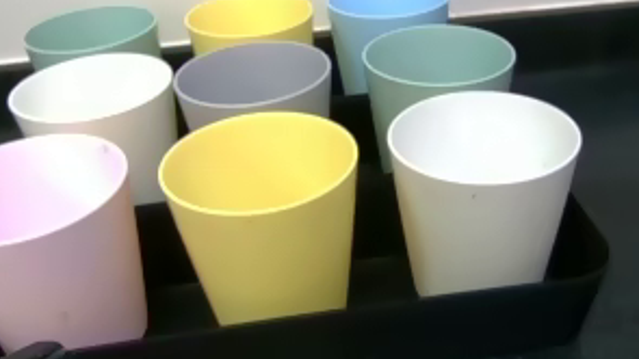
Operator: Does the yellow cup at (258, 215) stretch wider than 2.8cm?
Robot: Yep
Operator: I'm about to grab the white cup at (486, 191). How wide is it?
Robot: 6.6cm
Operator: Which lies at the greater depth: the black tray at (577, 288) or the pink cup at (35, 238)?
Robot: The black tray
